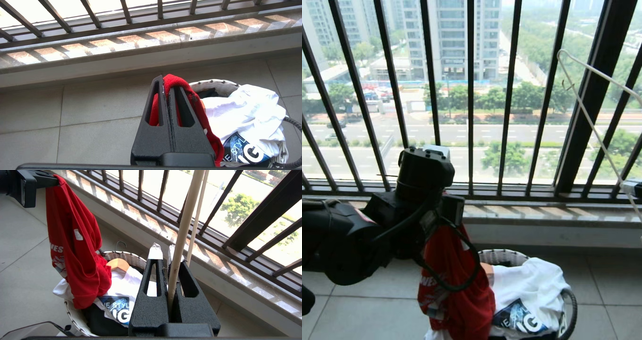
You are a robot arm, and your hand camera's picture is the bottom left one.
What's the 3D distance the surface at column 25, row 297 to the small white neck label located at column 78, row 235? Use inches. roughly 30 in
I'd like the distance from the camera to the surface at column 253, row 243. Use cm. Its depth is about 71 cm.
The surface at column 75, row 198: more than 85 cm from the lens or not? no
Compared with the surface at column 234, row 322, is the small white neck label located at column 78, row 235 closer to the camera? yes
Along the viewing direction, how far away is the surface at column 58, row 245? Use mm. Depth: 408 mm.
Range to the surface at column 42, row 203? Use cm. Estimated at 120 cm.
